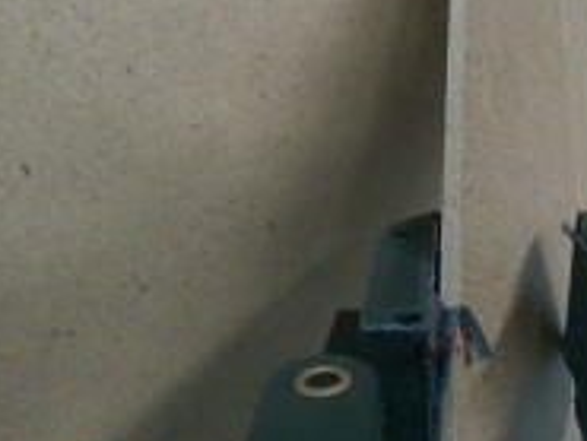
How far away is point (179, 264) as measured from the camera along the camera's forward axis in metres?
0.116

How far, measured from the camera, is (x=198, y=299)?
0.120m

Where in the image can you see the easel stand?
[509, 109]

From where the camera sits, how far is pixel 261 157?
0.423ft

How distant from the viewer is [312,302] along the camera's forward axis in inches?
5.66

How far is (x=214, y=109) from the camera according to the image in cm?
11.9

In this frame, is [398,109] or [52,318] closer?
[52,318]

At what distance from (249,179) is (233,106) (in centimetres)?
1.3

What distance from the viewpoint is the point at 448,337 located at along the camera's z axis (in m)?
0.080

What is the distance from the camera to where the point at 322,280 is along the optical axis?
0.144 m

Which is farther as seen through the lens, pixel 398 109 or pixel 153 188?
pixel 398 109

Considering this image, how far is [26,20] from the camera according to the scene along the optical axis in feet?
0.326

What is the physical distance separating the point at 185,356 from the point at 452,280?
52mm

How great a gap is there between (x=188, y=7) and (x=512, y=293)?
0.215 ft

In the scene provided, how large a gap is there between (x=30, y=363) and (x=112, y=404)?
0.046ft

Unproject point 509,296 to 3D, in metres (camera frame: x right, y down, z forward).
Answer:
(0.030, 0.011, 0.092)

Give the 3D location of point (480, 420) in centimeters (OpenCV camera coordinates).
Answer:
(2.2, 2.4, 7.9)
